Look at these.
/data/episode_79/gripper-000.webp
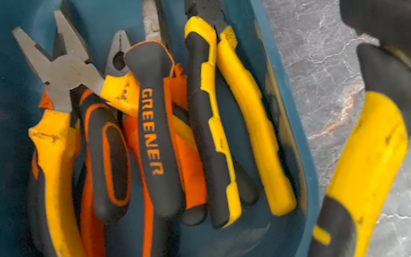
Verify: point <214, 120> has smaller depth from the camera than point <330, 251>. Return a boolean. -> false
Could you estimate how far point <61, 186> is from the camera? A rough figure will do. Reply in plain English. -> Looks like 22 centimeters.
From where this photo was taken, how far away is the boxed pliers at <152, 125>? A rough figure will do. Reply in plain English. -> Roughly 20 centimeters.
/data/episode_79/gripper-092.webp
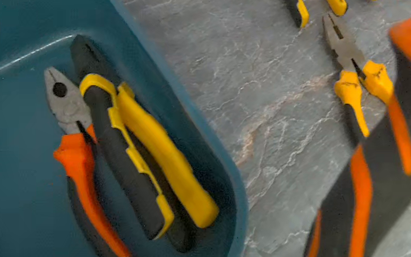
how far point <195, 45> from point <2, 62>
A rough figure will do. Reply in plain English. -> Roughly 14 centimeters.
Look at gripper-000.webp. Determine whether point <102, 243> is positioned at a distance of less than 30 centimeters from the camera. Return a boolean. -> true
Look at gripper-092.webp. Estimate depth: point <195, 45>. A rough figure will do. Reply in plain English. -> Roughly 32 centimeters from the viewpoint.
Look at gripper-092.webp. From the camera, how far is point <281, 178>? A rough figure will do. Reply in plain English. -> I'd say 27 centimeters.
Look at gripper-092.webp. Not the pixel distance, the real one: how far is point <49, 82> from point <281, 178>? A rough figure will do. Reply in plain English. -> 18 centimeters
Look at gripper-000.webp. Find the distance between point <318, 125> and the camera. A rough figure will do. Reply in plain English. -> Roughly 23 centimeters from the viewpoint.
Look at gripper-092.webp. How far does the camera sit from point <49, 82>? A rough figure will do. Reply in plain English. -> About 30 centimeters from the camera.
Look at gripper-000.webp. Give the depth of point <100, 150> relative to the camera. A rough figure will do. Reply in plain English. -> Close to 22 centimeters.
